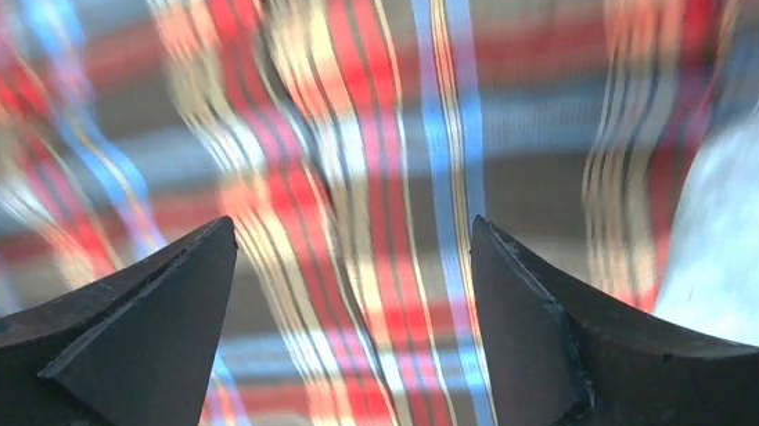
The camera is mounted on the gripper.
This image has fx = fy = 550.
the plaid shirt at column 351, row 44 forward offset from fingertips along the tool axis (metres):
0.086
